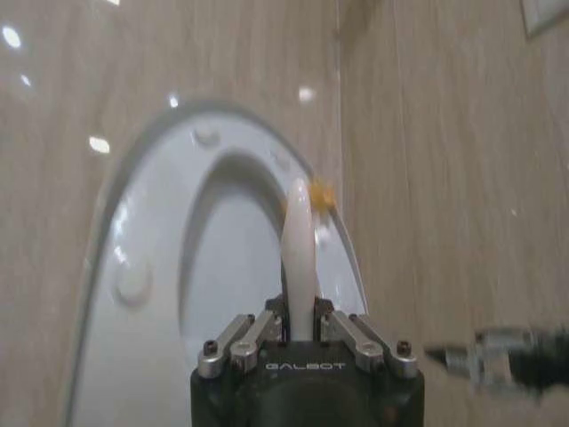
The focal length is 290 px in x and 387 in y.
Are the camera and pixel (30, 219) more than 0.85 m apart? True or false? False.
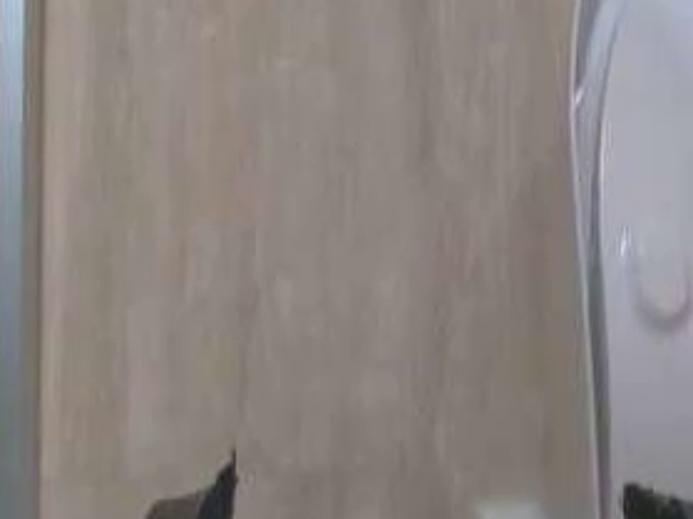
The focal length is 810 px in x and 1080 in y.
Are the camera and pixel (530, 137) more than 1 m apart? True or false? False.
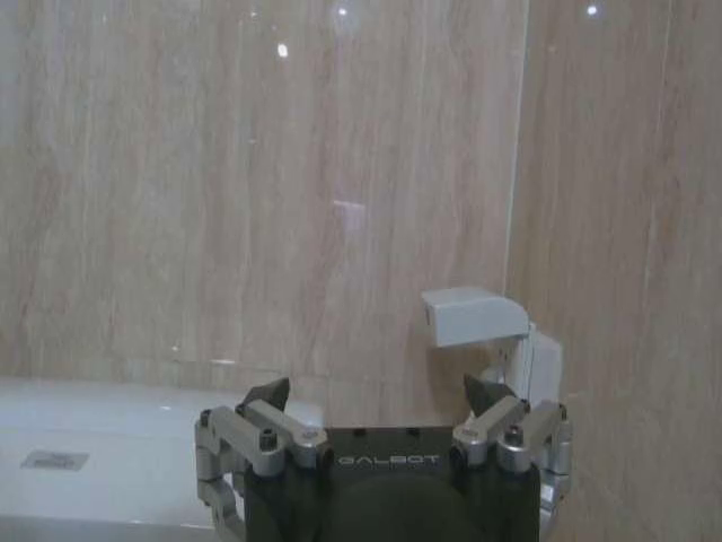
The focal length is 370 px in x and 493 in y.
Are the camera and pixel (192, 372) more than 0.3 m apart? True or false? True.
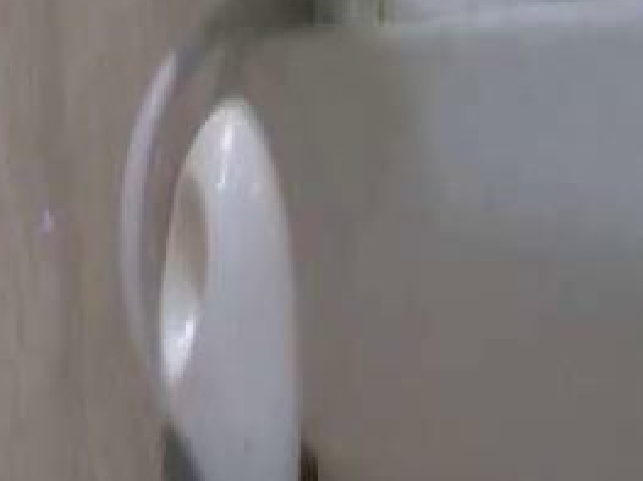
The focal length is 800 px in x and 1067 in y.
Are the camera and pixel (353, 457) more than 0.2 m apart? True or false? True.
